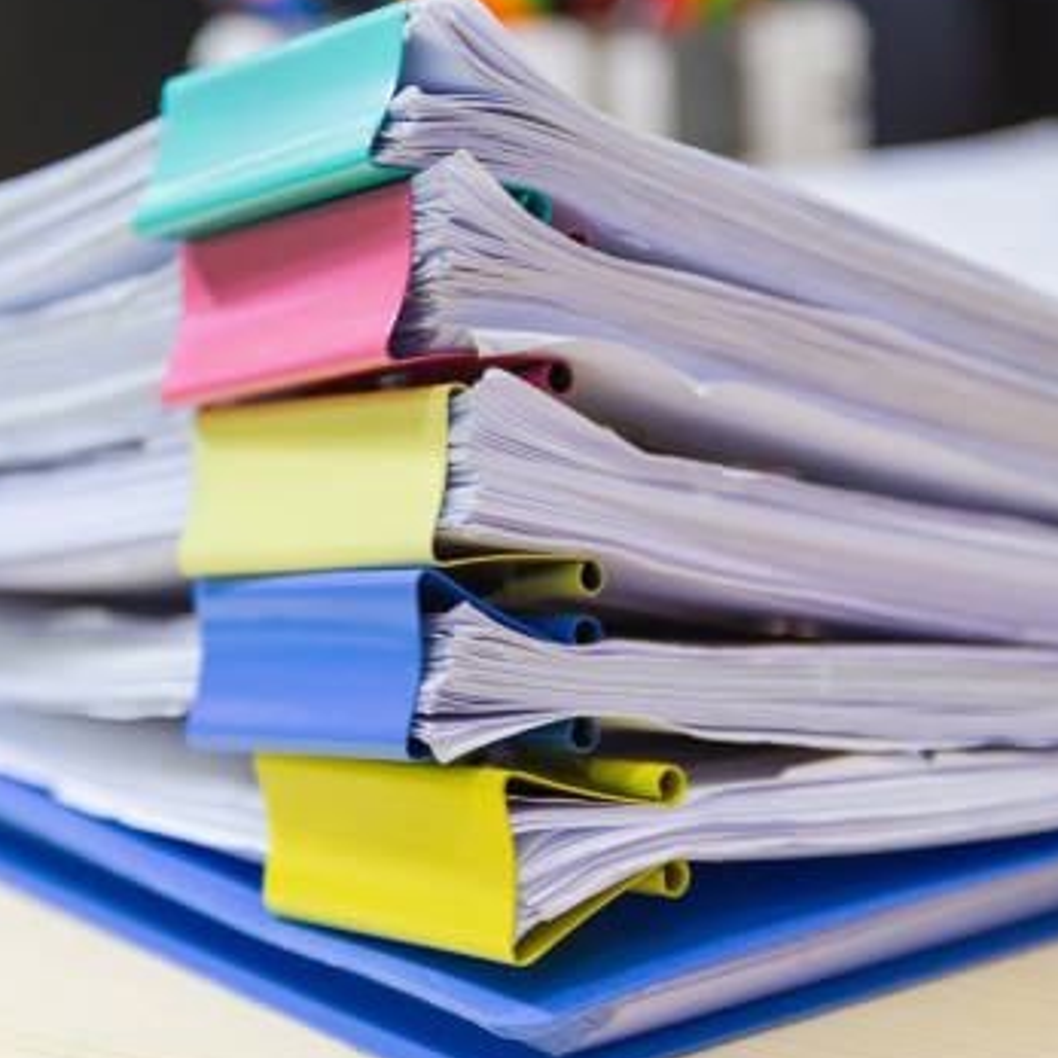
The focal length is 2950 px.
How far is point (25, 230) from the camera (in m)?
0.445
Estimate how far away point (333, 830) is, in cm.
39.0
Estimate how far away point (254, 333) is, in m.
0.393
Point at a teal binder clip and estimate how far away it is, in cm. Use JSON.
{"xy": [275, 129], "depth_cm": 38.7}
